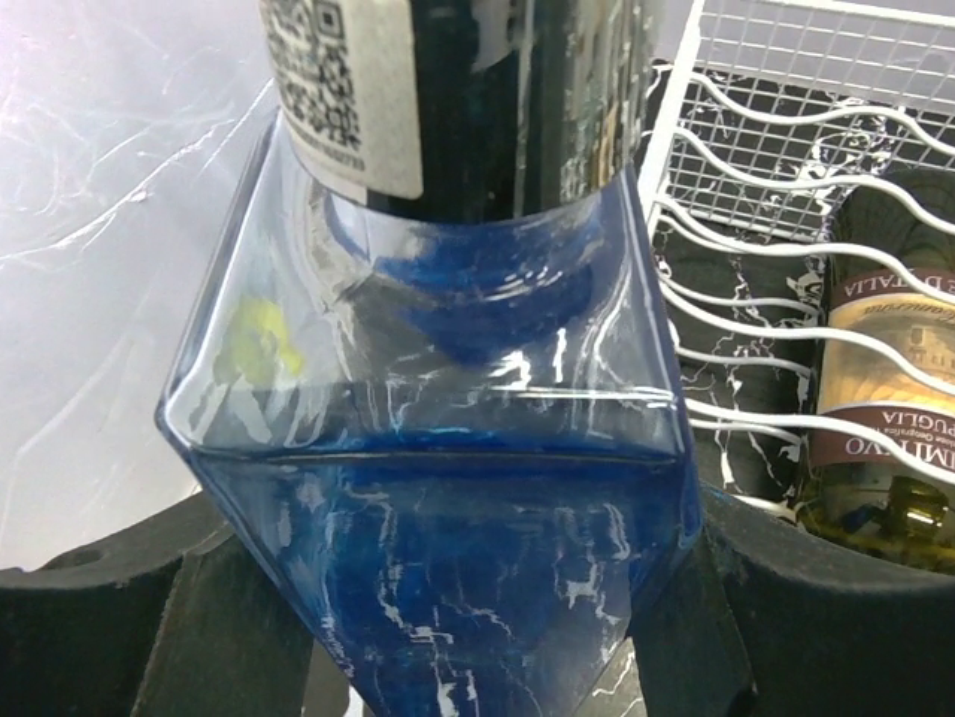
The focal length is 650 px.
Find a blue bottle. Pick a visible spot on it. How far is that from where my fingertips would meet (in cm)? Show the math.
Where the fingertips would meet: pixel (473, 441), depth ≈ 14.9 cm
Blue bottle: pixel (460, 448), depth ≈ 6.4 cm
Ahead = object depth - fingertip depth = 6.4 - 14.9 = -8.5 cm
Right of the fingertips ≈ 0.0 cm
Down from the fingertips ≈ -0.9 cm
Total distance = √(ahead² + right² + down²) = √((-8.5)² + 0.0² + (-0.9)²) = 8.5 cm
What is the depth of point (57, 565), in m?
0.074
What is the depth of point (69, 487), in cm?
31.2
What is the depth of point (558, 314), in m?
0.071
